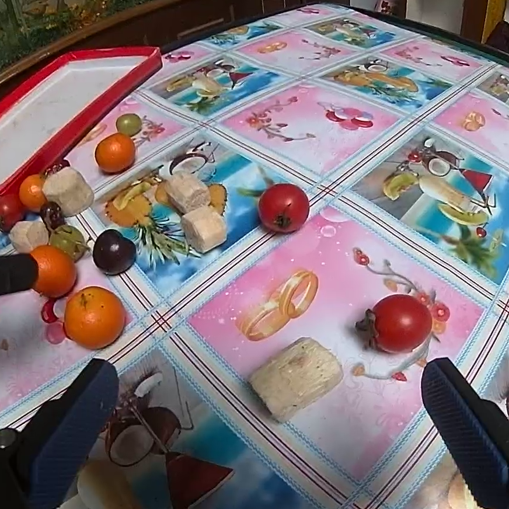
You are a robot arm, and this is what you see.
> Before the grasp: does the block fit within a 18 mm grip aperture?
no
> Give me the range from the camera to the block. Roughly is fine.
140 mm
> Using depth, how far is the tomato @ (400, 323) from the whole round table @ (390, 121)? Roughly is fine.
221 mm
